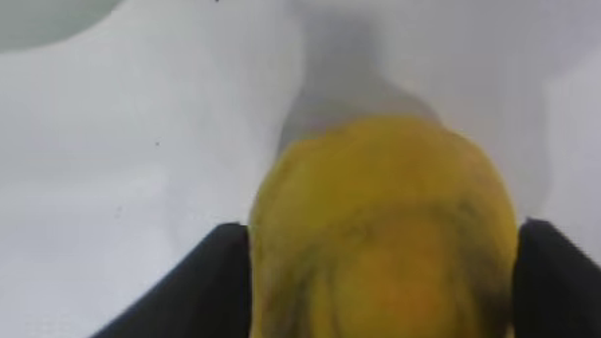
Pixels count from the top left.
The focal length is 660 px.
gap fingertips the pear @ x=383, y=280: 19 mm
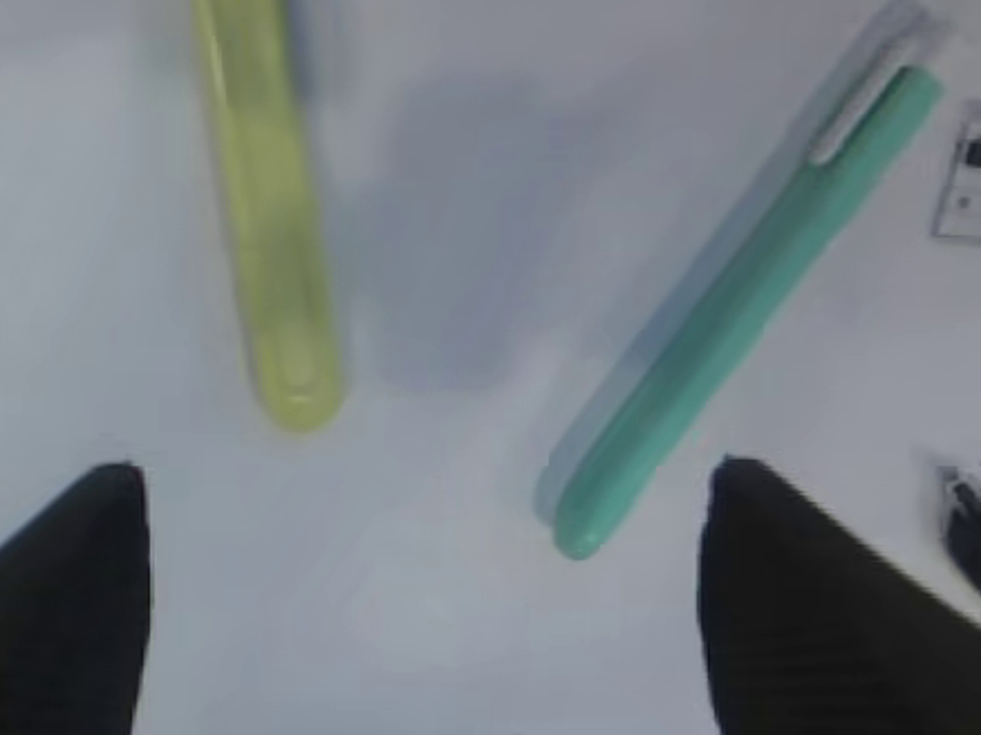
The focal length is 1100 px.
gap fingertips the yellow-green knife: 93 mm
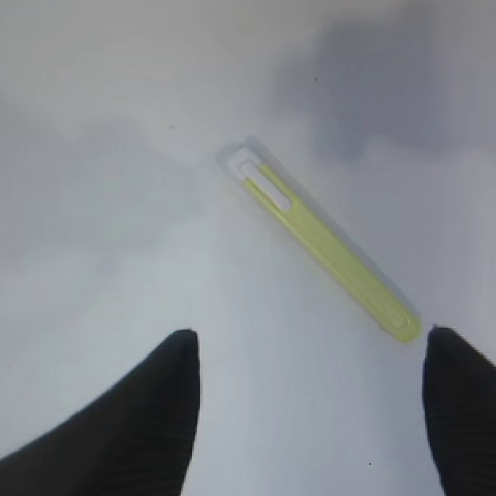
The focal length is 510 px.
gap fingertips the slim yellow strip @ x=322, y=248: 129 mm
